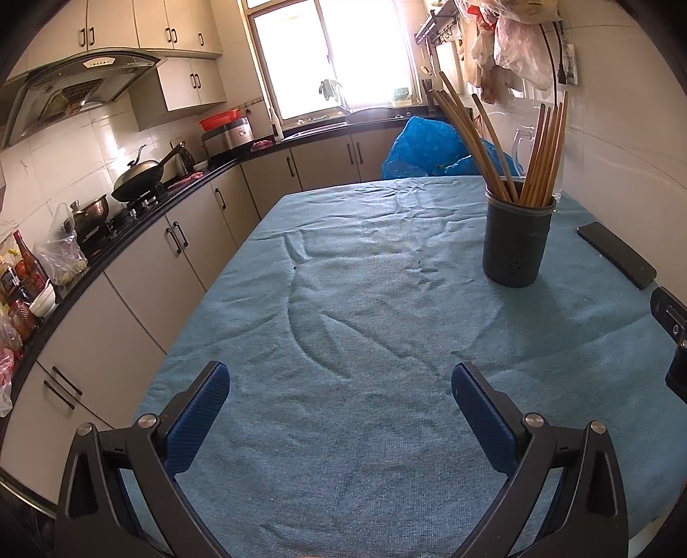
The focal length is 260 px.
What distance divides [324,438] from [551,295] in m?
0.28

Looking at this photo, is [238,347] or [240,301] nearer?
[238,347]

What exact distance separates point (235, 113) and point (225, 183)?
766 mm

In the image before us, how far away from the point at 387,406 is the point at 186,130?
89.75 inches

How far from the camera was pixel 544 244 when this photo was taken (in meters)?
0.22

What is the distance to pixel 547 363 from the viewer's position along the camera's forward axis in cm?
17.5

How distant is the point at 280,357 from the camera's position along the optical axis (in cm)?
24.9

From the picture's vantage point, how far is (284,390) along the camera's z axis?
21.9cm

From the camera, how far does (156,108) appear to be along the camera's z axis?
3.375 feet

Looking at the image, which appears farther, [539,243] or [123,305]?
[123,305]

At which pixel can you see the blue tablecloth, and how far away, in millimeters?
(343, 429), 182 millimeters

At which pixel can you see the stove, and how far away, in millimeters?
[145, 203], 920 millimeters

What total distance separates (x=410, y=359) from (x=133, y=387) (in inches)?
38.07

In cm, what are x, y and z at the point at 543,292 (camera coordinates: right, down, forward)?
(23.1, 0.6, 23.7)

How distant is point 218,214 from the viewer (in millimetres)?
1283

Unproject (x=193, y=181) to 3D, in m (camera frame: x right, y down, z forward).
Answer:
(-0.768, -0.550, 1.135)

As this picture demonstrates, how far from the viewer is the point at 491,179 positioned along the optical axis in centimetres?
22.0

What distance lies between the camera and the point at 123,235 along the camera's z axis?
732mm

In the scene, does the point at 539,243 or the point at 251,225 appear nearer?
the point at 539,243

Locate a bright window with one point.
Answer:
(331, 56)
